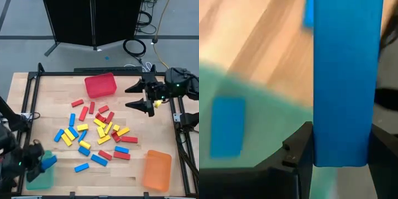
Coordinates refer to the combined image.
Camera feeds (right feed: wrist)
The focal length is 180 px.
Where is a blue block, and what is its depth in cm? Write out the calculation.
Position in the image: (347, 77)
Opposite edges: (313, 83), (376, 83)
Size in pixels = 376 − 313 = 63 px
Actual size ≈ 3.0 cm
Depth = focal length × actual size ÷ size in pixels = 180 × 3.0 ÷ 63 = 8.6 cm
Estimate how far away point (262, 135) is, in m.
0.239
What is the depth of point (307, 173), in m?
0.080
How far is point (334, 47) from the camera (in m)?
0.082
